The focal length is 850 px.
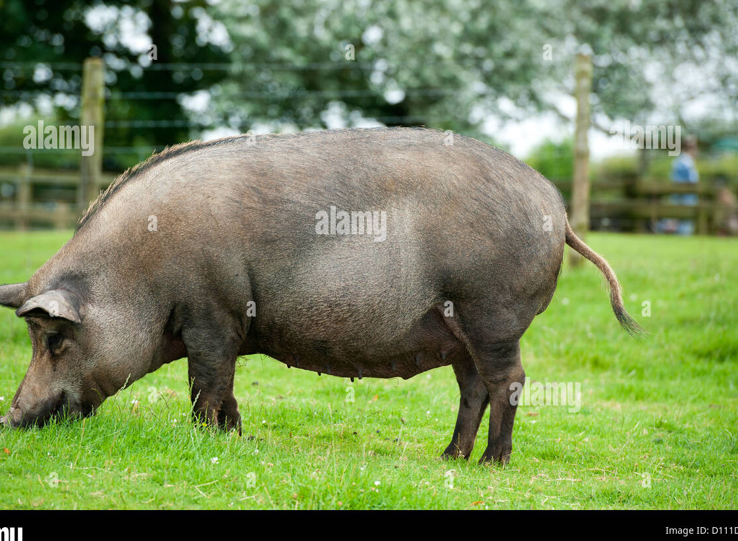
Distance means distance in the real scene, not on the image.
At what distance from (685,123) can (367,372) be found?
19.1 meters

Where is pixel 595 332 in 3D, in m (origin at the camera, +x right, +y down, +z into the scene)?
(2.29, 0.62, 8.68)

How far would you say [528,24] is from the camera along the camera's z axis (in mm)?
17623

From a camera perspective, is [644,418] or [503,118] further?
[503,118]

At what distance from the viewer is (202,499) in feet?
12.7

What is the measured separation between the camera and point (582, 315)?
914 centimetres

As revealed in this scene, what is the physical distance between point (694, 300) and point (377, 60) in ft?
32.9

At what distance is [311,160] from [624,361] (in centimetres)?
430

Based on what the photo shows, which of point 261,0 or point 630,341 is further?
point 261,0

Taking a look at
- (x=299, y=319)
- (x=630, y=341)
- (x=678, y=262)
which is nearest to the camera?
(x=299, y=319)

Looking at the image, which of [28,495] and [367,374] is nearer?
[28,495]

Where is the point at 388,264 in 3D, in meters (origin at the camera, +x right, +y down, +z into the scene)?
(0.11, -0.03, 4.76)

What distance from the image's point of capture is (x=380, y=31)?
1751 centimetres

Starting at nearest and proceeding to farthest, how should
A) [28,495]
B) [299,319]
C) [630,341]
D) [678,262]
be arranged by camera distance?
[28,495], [299,319], [630,341], [678,262]

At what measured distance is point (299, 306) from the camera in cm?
476

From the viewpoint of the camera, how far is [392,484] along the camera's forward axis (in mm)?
4168

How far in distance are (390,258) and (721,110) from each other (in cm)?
2024

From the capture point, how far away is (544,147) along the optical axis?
27604 mm

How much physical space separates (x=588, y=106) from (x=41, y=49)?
41.3ft

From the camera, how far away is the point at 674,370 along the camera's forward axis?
305 inches

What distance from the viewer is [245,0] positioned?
16932 mm

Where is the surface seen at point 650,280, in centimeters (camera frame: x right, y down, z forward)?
(331, 12, 1012)
